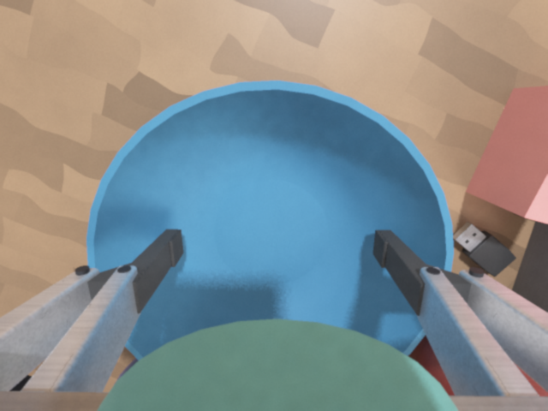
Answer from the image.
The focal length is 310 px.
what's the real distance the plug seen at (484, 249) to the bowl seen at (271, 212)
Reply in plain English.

A string stretched from the plug seen at (484, 249) to the bowl seen at (271, 212) would measure 11.9 cm.

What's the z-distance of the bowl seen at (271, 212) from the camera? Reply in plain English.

The camera is separated from the bowl seen at (271, 212) by 16.9 cm.

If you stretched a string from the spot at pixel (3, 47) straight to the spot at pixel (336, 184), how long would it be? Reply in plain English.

Straight-line distance, the spot at pixel (3, 47) to the spot at pixel (336, 184): 17.5 cm.

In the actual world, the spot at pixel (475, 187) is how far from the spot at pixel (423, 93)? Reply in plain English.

The actual distance between the spot at pixel (475, 187) and the spot at pixel (423, 93) is close to 5.7 cm.

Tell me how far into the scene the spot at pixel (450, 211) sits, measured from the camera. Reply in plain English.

Looking through the camera, the spot at pixel (450, 211) is about 17.3 cm away.

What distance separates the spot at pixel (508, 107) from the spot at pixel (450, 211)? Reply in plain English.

The real-world distance between the spot at pixel (508, 107) and the spot at pixel (450, 211) is approximately 5.8 cm.

